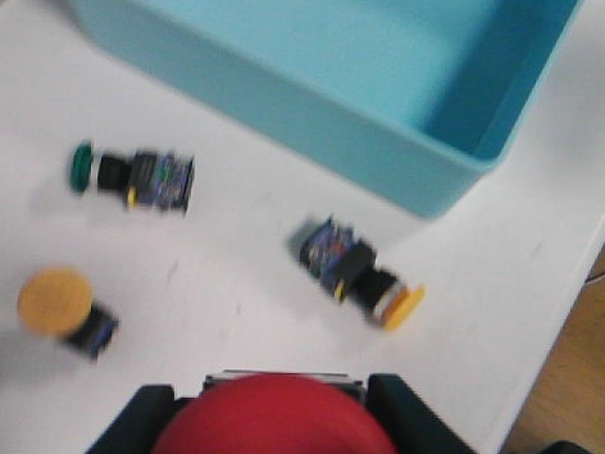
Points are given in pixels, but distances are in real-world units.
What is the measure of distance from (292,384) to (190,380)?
32.0cm

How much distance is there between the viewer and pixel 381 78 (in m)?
0.48

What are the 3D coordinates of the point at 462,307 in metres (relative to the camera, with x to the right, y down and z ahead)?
(0.105, 0.053, 0.420)

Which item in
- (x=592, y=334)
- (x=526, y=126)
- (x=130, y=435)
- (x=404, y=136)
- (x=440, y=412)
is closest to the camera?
(x=130, y=435)

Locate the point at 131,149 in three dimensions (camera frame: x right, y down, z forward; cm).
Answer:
(-12.3, -5.6, 44.7)

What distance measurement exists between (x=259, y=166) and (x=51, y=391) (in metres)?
0.20

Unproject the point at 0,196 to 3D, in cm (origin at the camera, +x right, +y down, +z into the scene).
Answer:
(-20.7, -2.1, 42.7)

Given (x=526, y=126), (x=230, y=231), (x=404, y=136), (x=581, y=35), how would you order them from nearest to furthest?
(x=404, y=136), (x=230, y=231), (x=526, y=126), (x=581, y=35)

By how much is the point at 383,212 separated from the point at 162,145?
166mm

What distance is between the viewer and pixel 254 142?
1.492ft

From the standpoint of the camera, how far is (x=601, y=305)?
4.025 feet

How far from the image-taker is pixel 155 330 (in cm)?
40.1

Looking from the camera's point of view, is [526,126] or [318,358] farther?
[526,126]

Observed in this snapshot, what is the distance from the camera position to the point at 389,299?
384 mm

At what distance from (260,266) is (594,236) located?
23.4cm

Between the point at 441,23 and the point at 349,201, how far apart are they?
0.18m

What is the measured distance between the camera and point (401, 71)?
1.585 ft

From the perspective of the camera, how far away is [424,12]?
50.7cm

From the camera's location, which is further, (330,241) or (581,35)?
(581,35)

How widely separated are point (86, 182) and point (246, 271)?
12.0 centimetres

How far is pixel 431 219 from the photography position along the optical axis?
1.448ft

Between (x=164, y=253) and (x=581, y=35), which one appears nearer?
(x=164, y=253)

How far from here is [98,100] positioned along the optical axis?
1.507 ft
